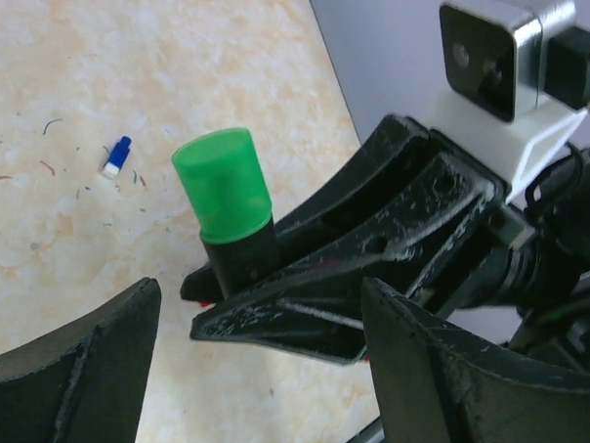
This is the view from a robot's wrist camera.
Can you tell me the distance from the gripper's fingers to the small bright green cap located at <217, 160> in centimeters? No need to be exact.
~5 cm
